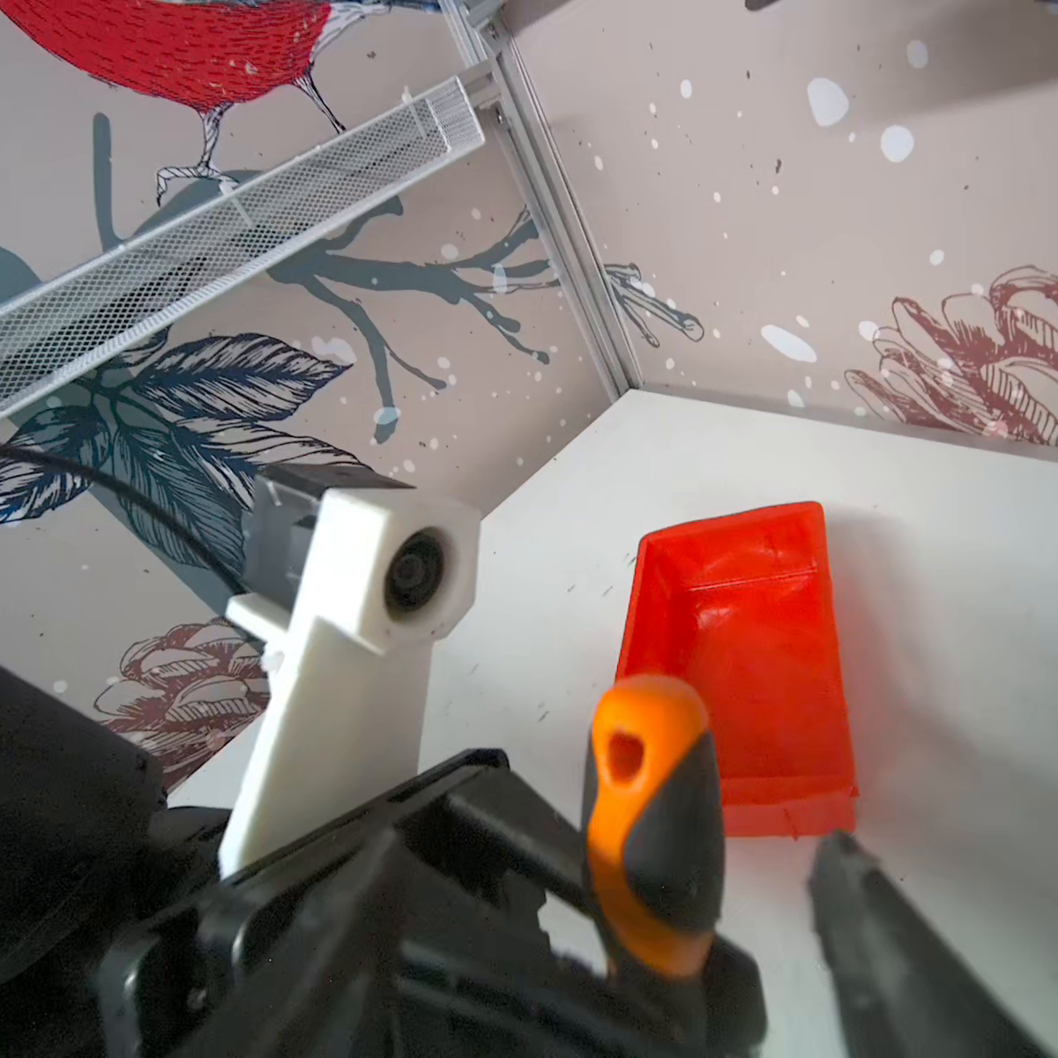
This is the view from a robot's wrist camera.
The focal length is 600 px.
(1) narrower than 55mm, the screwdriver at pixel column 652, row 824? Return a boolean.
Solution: true
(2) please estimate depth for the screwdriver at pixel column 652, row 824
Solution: 9.4cm
